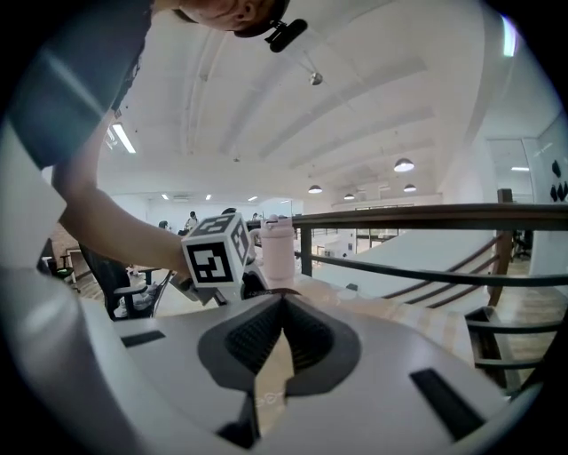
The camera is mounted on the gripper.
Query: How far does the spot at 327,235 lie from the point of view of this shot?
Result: 301.3 in
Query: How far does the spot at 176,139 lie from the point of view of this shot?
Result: 104.2 in
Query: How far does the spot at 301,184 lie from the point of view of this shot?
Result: 231.5 in
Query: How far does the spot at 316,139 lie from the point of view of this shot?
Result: 142.9 in
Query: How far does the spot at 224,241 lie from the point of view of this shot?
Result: 5.4 in
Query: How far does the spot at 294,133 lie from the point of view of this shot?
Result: 134.2 in
